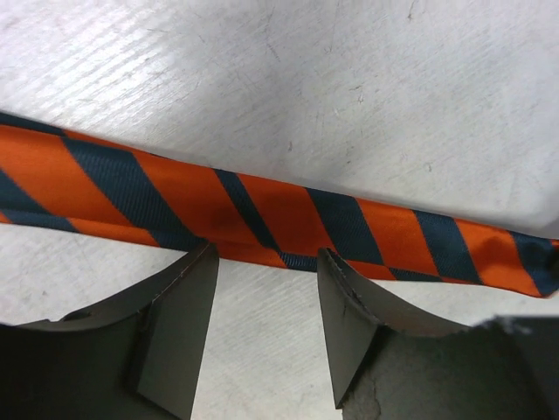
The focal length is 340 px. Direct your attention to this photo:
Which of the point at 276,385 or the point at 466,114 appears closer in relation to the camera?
the point at 466,114

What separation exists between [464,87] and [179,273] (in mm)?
146

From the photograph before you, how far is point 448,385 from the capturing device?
4.3cm

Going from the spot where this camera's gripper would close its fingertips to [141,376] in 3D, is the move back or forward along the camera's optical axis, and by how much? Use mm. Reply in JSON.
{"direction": "back", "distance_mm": 77}

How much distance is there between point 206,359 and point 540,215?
21.0cm

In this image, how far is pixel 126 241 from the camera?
0.506 feet

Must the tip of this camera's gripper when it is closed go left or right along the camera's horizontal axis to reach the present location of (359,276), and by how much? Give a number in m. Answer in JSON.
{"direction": "right", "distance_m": 0.030}

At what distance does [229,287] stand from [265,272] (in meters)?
0.020

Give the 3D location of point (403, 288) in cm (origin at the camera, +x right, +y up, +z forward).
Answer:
(7.4, -4.4, 20.1)

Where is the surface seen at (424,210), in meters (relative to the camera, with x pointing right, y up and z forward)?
(0.077, 0.002, 0.180)

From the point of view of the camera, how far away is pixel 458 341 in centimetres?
4.0

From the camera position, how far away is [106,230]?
0.488 feet

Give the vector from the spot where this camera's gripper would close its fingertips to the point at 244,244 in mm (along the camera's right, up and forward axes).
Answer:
(-10, 3, 13)

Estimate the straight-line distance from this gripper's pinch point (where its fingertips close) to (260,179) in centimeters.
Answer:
3.3

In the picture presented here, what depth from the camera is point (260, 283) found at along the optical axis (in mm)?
180

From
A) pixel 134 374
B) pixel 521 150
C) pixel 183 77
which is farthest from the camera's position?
pixel 521 150

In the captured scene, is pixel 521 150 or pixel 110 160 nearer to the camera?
pixel 110 160

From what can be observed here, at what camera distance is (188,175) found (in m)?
0.143

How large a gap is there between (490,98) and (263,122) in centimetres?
10.8

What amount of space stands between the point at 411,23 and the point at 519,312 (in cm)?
20.3

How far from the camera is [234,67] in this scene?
0.134m

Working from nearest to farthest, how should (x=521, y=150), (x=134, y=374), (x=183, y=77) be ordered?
(x=134, y=374) → (x=183, y=77) → (x=521, y=150)

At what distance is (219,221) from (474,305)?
17.5 cm

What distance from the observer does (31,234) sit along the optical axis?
14.7cm

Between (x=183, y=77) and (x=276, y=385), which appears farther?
(x=276, y=385)

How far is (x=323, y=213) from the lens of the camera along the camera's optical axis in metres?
0.160

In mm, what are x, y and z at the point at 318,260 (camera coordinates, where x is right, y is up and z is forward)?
(19, -22, 161)
